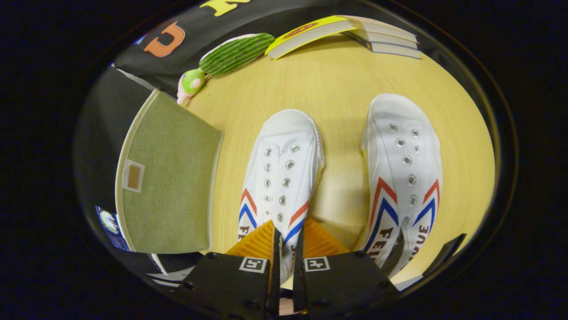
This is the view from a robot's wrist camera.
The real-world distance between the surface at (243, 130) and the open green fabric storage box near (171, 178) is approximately 15.6 centimetres.
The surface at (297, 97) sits 22.4 centimetres from the camera.
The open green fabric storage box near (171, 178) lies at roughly 15.4 centimetres from the camera.
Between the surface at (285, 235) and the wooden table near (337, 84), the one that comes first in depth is the surface at (285, 235).
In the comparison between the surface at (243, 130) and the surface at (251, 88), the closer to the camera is the surface at (243, 130).
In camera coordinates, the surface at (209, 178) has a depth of 23.0 centimetres.
